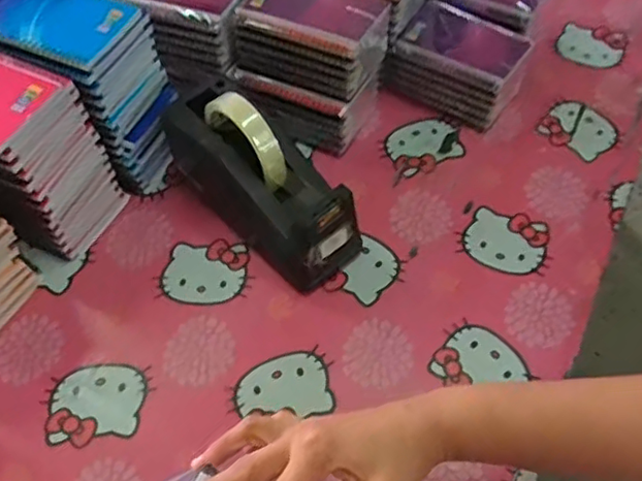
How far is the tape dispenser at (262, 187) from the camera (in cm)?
56.1
